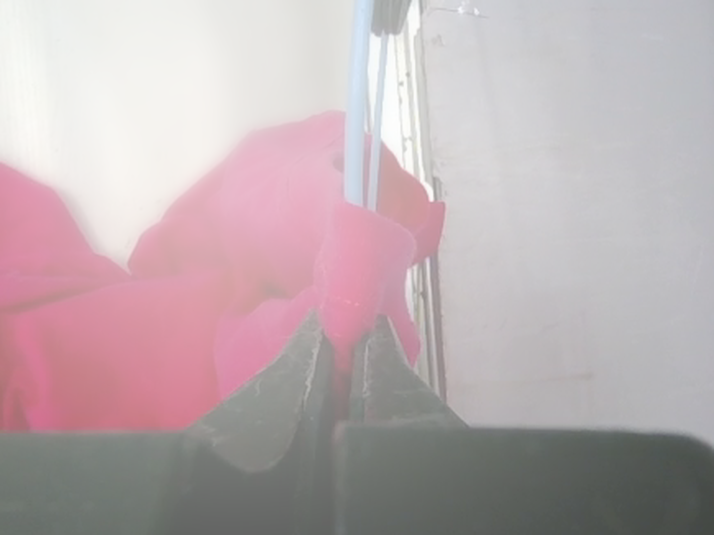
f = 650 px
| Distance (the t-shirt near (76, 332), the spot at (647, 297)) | 35.8 cm. |
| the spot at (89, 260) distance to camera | 39.2 cm. |
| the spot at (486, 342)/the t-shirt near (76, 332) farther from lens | The spot at (486, 342). |
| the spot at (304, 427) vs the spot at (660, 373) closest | The spot at (304, 427). |
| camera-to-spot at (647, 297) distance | 43.2 cm. |
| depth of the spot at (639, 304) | 43.1 cm. |
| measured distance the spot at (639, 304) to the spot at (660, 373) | 5.0 cm. |
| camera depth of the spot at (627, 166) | 43.0 cm. |
